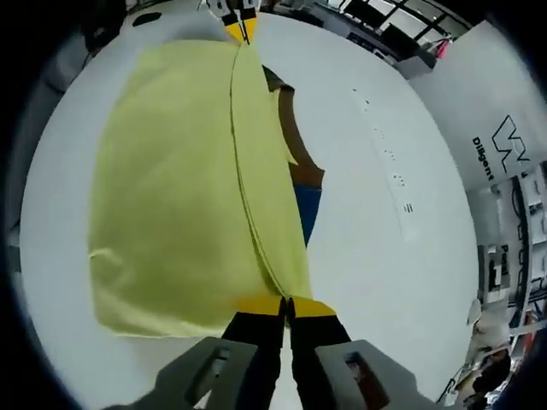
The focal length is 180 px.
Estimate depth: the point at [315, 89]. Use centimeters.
21.6 centimeters
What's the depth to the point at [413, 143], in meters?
0.293 meters
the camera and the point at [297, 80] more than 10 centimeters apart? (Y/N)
Y
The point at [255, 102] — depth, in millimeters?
152 millimeters
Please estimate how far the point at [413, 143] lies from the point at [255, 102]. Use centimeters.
33.9 centimeters
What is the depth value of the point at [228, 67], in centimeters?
15.6 centimeters
